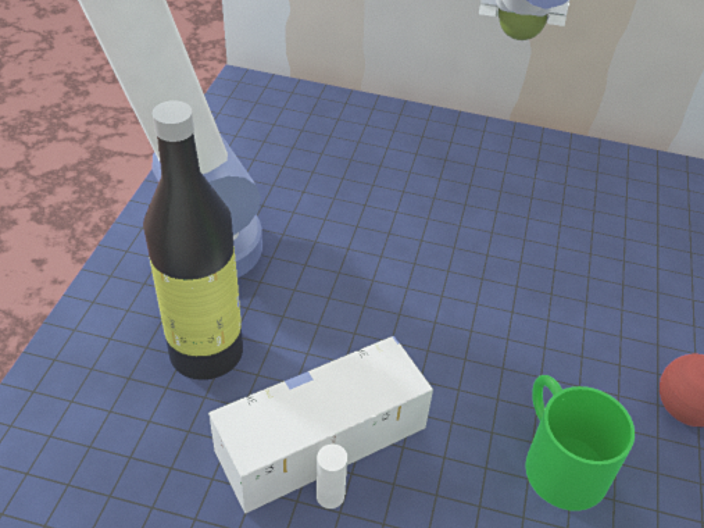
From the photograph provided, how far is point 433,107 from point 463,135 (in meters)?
0.07

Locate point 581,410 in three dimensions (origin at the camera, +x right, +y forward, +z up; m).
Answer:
(0.216, 0.749, -0.138)

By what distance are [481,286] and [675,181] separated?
0.35 metres

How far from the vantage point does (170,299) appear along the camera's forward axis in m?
0.73

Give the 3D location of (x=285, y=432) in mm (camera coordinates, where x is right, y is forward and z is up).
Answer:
(-58, 702, -147)

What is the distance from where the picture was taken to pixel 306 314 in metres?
0.88

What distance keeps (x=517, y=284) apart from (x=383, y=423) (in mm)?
279

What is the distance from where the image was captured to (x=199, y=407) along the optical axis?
2.607ft

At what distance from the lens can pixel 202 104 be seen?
30.45 inches

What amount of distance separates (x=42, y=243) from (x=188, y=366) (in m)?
1.56

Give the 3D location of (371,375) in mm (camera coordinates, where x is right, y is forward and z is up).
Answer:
(18, 748, -104)

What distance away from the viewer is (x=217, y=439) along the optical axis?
0.72m

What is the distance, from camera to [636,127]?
1136mm

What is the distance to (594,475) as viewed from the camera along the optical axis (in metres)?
0.69

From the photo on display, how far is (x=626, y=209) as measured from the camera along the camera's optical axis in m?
1.03

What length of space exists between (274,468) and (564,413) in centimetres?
27.7

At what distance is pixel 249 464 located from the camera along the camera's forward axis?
2.230 feet
